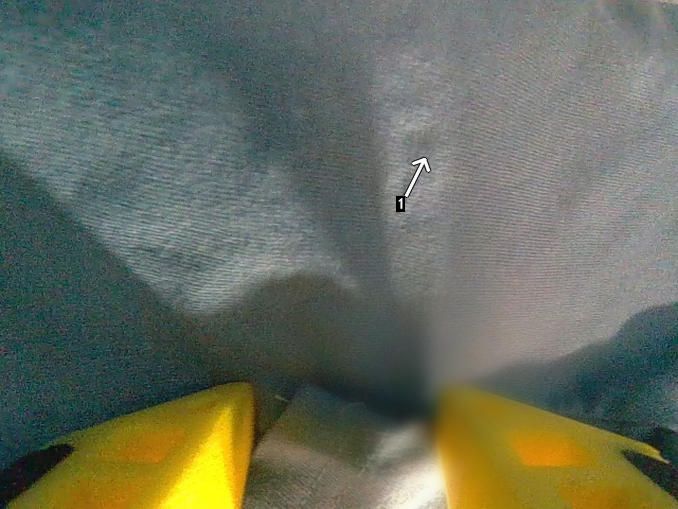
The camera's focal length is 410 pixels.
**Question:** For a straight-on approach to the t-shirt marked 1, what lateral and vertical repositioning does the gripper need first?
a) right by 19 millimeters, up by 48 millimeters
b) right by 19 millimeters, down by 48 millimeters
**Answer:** a

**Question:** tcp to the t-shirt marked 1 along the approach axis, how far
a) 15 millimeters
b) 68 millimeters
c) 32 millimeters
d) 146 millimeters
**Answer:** c

